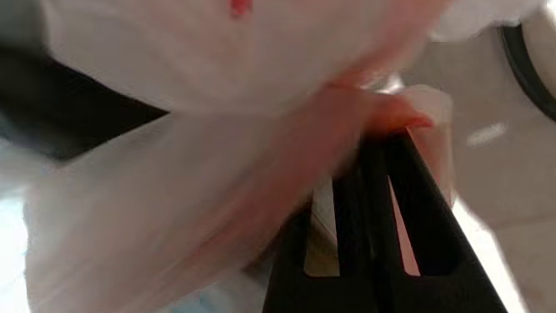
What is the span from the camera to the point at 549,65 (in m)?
0.354

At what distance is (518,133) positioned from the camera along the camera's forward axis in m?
0.387

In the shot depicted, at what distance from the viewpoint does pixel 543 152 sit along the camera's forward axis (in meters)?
0.393

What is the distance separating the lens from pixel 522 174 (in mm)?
406

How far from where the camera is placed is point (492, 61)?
0.360m

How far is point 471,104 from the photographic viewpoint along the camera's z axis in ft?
1.247
